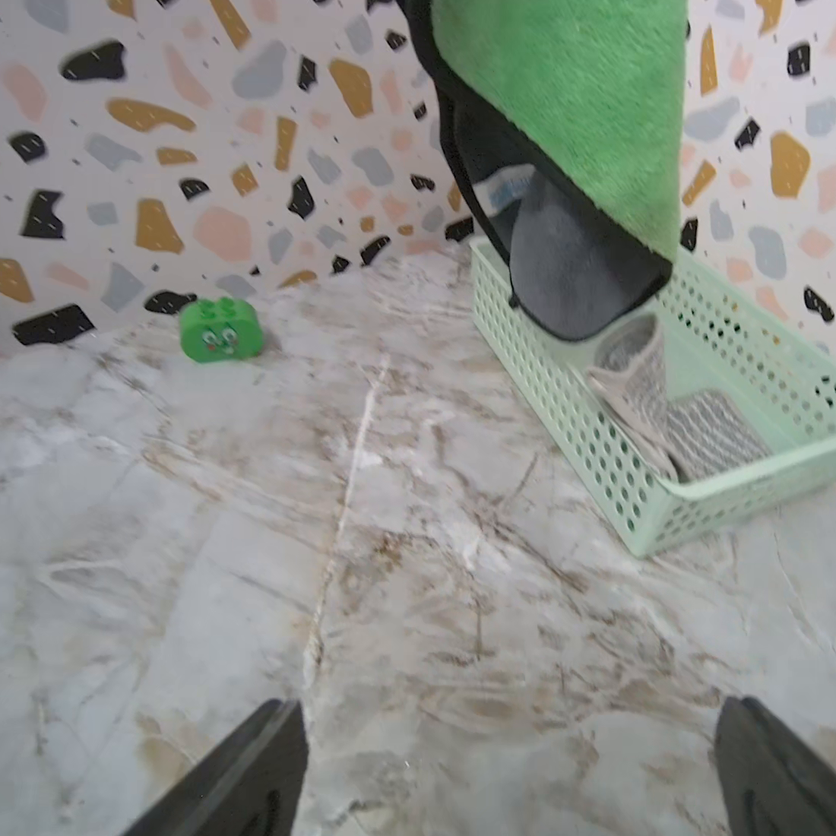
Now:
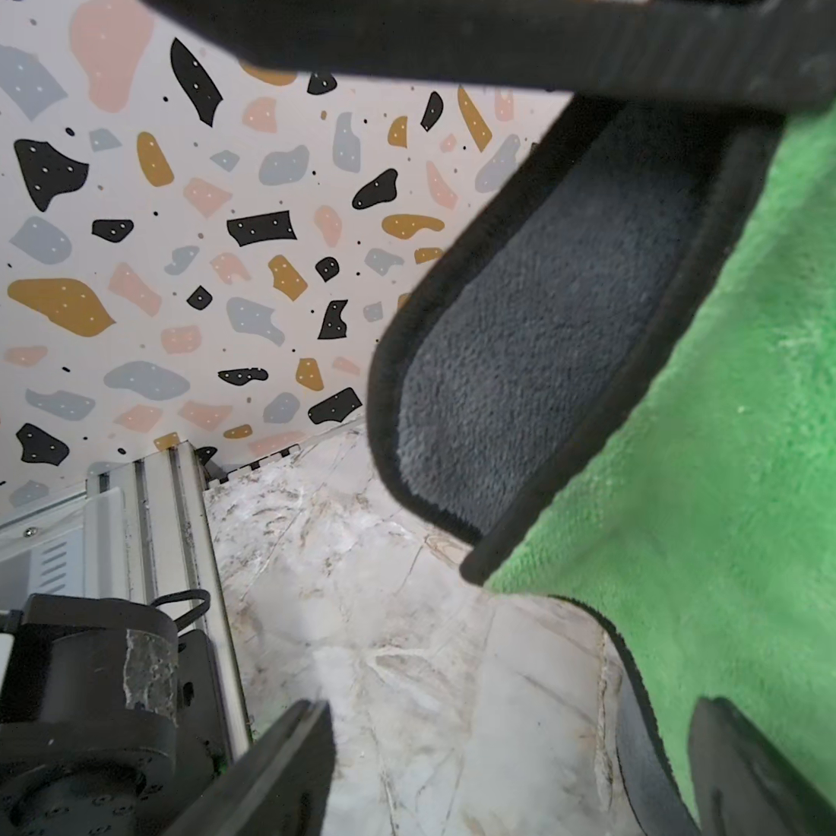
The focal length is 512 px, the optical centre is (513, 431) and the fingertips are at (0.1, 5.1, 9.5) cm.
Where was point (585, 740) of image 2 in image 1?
[298, 628]
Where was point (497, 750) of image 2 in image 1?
[192, 649]
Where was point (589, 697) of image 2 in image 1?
[310, 589]
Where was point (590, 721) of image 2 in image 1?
[307, 610]
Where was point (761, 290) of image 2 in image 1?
out of view
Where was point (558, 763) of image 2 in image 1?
[264, 652]
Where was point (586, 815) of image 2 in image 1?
[286, 694]
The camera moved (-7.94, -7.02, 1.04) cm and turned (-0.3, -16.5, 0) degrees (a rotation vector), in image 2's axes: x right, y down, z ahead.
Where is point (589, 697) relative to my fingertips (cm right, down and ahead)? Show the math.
Same point in image 1: (310, 589)
Lens distortion: small
Corrected for the turn = (310, 589) rotated by (0.3, 16.5, 0) degrees = (467, 576)
Disparity in x = 467 - 589 = -122 px
Pixels from centre = 467 - 513 = -46 px
Depth = (focal length * move right - pixels from centre * move ahead) / disparity = (512 * (-7.94) - (-46) * 1.04) / (-122) = (-4065.28 - (-47.84)) / (-122) = -4017.44 / (-122) = 32.9 cm
Right of the camera ~ 4.9 cm
Down from the camera ~ 16.0 cm
Offset = (right, down, depth) - fingertips = (4.9, 16.0, 32.9) - (0.1, 5.1, 9.5) = (4.8, 10.9, 23.4) cm
Would closing now pinch that exact spot? no
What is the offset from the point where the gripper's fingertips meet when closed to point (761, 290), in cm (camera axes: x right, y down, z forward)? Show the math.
Same point in image 1: out of view, so can't triangulate
Depth ~ 8.7 cm
Right of the camera ~ 4.2 cm
Down from the camera ~ -2.2 cm
Offset = (right, down, depth) - fingertips = (4.2, -2.2, 8.7) - (0.1, 5.1, 9.5) = (4.1, -7.3, -0.8) cm
Would closing now pinch that exact spot? no
